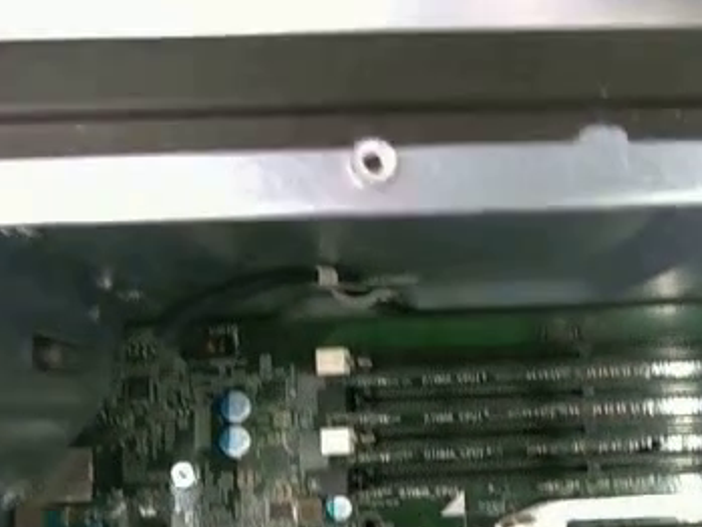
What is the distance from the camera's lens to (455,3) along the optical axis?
0.265 metres

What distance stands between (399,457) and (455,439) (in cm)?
1.6

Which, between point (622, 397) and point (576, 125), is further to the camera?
point (622, 397)

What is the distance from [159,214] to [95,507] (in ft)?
0.531

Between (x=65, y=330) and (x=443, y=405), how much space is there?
10.9 centimetres

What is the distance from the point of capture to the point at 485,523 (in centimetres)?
21.6

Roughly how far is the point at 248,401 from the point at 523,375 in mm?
76

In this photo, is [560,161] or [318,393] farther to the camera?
[318,393]

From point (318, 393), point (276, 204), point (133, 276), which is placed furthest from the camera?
point (318, 393)

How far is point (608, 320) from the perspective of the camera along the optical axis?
224 mm

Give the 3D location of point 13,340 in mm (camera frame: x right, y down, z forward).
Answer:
(-53, 12, 128)

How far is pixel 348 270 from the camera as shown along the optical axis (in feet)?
0.613

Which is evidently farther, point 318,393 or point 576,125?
point 318,393

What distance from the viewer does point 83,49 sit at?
8.0 cm

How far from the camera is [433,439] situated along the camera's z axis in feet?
0.716

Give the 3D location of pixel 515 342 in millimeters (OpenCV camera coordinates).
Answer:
(46, 22, 223)

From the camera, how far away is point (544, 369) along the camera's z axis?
22.2cm

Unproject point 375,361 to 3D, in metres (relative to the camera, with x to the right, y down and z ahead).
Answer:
(0.007, 0.027, 0.221)

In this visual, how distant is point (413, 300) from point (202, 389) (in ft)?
0.208

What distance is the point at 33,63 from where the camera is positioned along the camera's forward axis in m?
0.080

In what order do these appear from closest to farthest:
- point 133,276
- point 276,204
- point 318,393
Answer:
point 276,204 → point 133,276 → point 318,393

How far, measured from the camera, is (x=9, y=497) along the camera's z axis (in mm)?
156

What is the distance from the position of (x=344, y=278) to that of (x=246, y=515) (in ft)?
0.244
